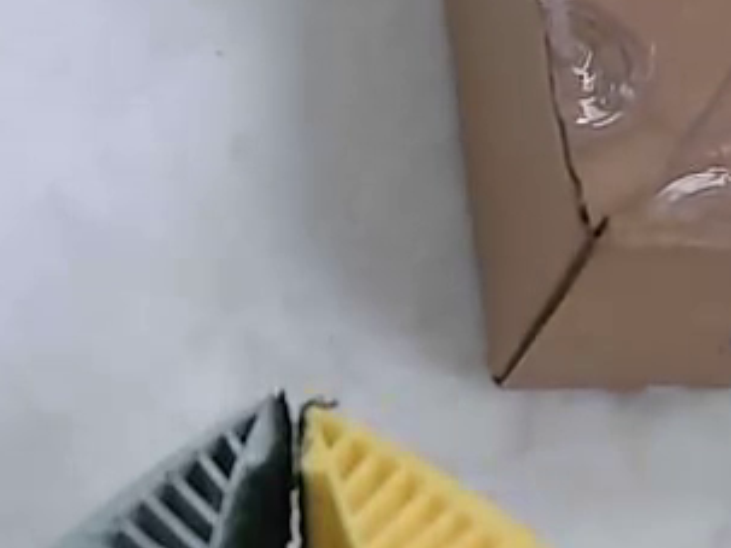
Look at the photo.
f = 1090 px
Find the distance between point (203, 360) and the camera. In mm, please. Looks like 184 millimetres.
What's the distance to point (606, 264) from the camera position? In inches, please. I'd say 5.9 inches.
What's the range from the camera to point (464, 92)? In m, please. I'd estimate 0.217 metres.
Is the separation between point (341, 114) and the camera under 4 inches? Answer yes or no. No
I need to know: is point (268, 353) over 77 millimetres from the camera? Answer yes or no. Yes
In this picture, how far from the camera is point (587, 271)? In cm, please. The depth is 15.2 centimetres.
